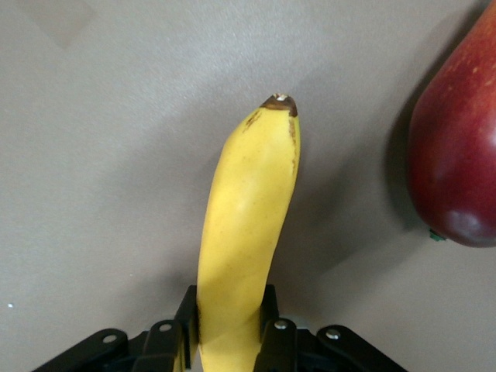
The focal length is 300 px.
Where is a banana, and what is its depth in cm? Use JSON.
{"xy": [253, 181], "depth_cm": 12.1}
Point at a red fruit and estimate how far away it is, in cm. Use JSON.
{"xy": [452, 136], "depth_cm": 10.9}
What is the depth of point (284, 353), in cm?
9.3
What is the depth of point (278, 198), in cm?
12.6
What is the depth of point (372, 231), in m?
0.164
